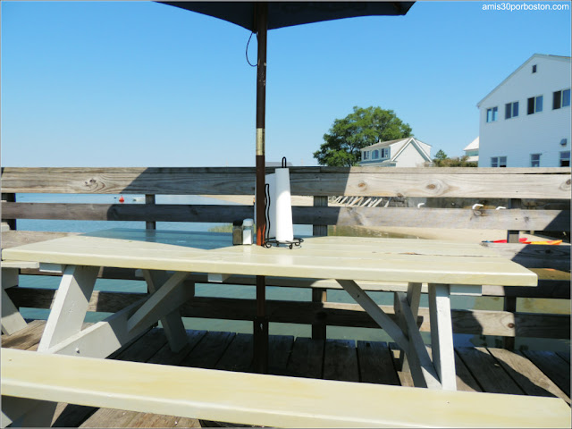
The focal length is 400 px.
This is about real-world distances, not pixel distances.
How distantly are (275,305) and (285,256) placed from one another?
1.24 meters

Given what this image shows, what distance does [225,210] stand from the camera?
2930 millimetres

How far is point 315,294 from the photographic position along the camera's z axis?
2.93 metres

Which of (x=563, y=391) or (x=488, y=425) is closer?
(x=488, y=425)

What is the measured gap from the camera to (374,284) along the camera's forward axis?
102 inches

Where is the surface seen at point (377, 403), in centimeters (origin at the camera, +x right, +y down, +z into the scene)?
(24, 50, 107)

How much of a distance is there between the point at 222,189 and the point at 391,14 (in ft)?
5.16

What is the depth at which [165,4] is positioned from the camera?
2.17 meters

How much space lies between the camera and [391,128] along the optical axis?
47.8 meters

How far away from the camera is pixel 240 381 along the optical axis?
1194mm

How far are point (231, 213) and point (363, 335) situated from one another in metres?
2.33

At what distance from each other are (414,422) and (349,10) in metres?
2.12

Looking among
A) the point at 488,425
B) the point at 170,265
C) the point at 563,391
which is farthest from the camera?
the point at 563,391

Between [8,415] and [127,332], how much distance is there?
78 centimetres

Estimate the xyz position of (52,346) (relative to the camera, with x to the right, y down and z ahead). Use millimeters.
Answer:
(-965, 544, 1663)

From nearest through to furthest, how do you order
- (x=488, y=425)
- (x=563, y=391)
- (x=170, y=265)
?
(x=488, y=425) < (x=170, y=265) < (x=563, y=391)

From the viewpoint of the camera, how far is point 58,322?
1701 millimetres

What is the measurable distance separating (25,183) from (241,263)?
2570 mm

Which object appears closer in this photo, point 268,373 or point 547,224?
point 268,373

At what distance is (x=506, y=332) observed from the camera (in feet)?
9.11

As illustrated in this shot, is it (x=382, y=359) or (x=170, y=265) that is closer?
(x=170, y=265)

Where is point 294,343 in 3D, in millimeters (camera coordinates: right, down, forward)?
(61, 934, 2914)

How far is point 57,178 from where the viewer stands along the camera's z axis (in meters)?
3.16
